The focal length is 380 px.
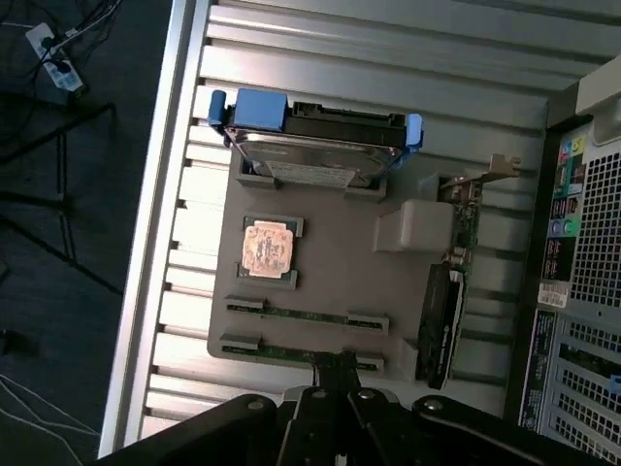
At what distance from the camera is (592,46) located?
1.183 feet

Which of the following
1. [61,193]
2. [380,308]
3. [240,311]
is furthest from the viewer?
[61,193]

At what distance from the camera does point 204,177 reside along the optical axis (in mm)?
363

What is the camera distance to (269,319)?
352 millimetres

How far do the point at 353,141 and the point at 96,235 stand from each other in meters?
1.194

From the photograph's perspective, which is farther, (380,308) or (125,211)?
(125,211)

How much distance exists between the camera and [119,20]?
1.206m

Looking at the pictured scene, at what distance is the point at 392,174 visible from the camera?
1.166 ft

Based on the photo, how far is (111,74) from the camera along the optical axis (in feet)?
3.935

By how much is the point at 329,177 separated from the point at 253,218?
0.089m

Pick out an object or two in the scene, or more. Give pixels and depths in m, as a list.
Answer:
- silver hard drive [316,161]: 0.244 m
- outer ram [277,349]: 0.344 m
- square processor chip [267,249]: 0.339 m
- holder [340,262]: 0.352 m
- upright expansion card [447,310]: 0.279 m

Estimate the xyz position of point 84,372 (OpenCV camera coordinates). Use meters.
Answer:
(-0.703, 0.421, 1.184)

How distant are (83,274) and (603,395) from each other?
1293 millimetres

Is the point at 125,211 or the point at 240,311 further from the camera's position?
the point at 125,211

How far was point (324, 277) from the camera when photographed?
1.153 ft

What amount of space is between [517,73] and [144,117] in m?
1.115

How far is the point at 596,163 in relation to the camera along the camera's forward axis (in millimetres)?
296

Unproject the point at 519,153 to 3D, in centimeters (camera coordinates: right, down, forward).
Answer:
(20.0, -8.0, 36.1)
